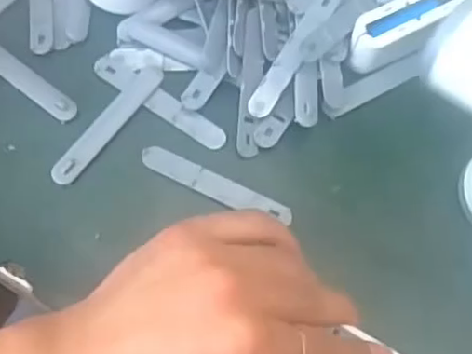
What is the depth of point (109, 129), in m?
0.38
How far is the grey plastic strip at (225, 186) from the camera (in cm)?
37.4
